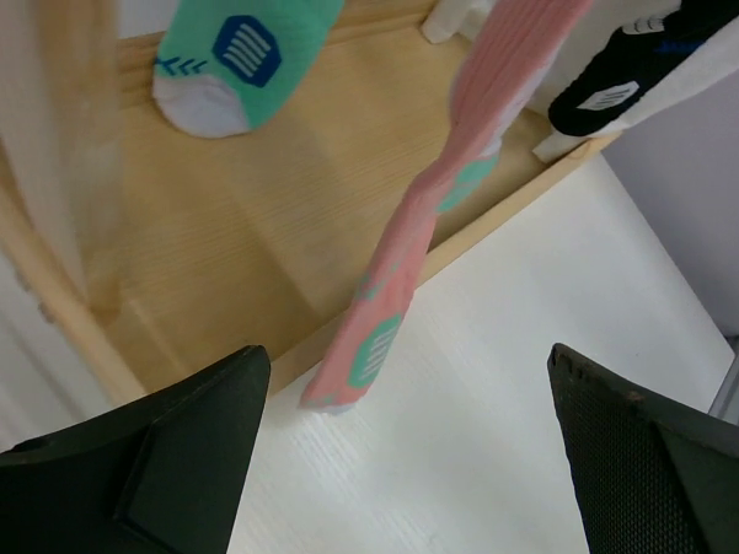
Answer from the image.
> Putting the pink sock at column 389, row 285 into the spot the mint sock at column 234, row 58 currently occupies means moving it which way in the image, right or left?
left
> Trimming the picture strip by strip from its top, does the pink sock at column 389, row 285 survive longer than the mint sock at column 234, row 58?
yes
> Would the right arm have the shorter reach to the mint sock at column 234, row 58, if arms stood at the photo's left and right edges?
no
